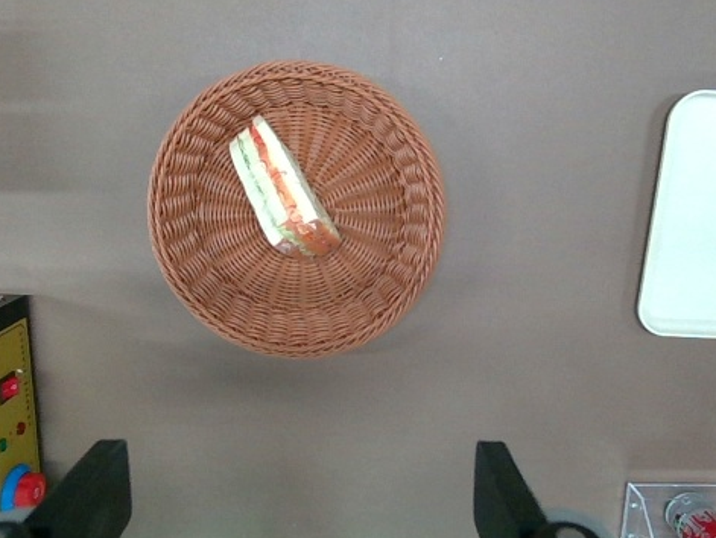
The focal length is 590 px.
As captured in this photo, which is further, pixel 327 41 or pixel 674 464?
pixel 674 464

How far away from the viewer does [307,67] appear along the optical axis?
547 millimetres

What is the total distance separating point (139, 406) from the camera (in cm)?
67.7

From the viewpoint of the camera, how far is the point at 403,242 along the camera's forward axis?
618mm

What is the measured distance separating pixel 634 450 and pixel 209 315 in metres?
0.516

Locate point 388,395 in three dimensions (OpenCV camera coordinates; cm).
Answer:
(3.5, 14.5, 67.9)

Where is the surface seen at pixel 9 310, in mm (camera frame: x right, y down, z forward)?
(-365, 44, 611)

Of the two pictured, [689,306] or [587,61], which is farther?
[689,306]

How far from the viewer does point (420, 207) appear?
596mm

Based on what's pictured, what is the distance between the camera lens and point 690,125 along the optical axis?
614mm

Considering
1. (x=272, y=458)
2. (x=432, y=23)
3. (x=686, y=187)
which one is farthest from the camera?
(x=272, y=458)

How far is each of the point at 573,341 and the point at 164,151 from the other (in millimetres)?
483

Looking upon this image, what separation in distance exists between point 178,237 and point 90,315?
0.150m

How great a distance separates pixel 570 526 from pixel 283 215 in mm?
425

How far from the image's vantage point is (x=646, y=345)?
67.0 cm

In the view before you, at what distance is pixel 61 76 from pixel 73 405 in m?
0.364

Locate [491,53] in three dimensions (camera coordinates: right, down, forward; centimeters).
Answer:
(13.6, -21.9, 59.9)

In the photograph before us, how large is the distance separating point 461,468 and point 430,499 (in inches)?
2.09

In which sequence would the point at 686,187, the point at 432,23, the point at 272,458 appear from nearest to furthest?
the point at 432,23
the point at 686,187
the point at 272,458

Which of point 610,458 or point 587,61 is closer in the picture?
point 587,61

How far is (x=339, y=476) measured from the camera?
0.700m

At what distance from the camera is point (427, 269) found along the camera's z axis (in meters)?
0.593

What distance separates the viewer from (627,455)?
699 mm
